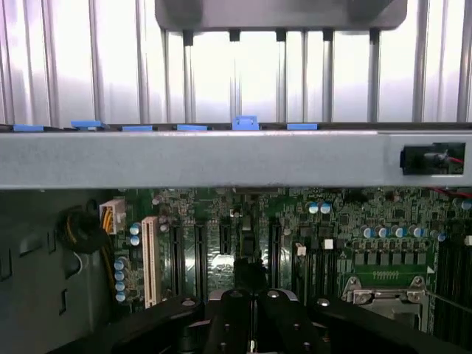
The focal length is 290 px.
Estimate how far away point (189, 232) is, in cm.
24.2
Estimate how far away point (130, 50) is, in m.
0.247
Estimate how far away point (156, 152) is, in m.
0.086
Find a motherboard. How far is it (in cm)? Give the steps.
Position in the image: (363, 246)
Edges: (113, 239), (437, 261)
Span in the image = √((437 − 113)² + (261 − 239)²) = 325 px
Physical span ≈ 27.4 cm
Depth = focal length × physical span / span in the image = 290 × 27.4 / 325 = 24.4 cm
